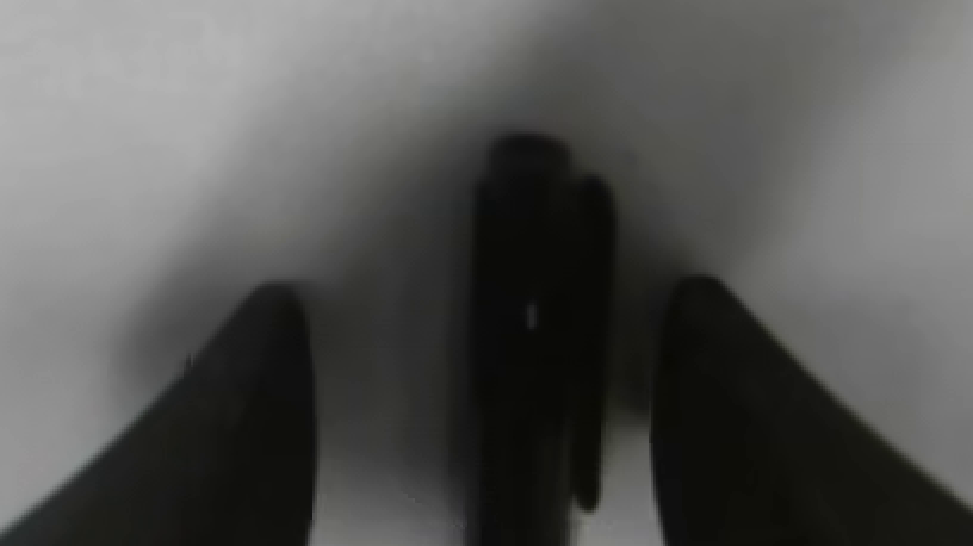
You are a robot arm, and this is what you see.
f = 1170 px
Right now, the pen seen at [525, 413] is 0.8 centimeters from the gripper tips.
